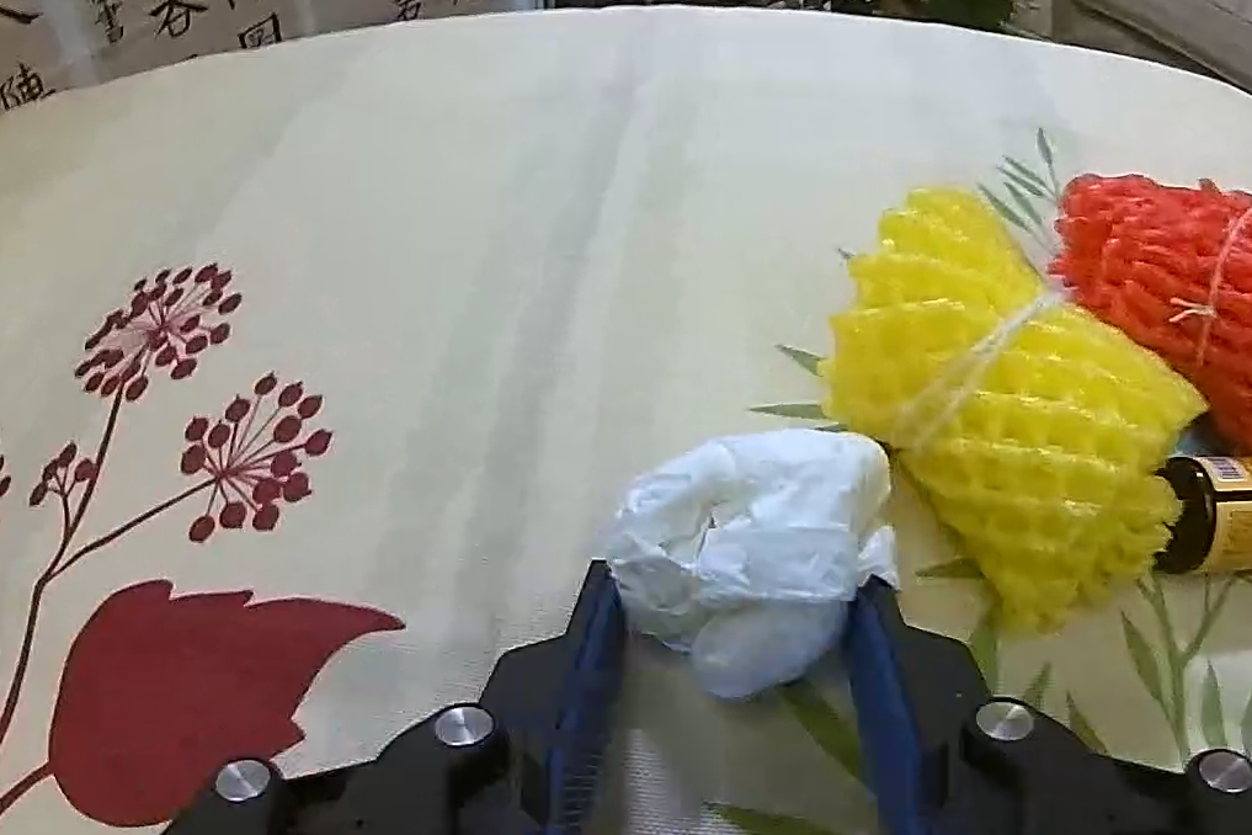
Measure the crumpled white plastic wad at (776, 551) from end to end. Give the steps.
True span: about 4.2 cm
Edges: (626, 605), (883, 514)
Span in the image = sqrt((883 - 626)^2 + (605 - 514)^2) = 273 px
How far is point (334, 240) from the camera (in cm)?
19.1
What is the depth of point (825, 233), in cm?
20.0
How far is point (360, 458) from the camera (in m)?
0.145
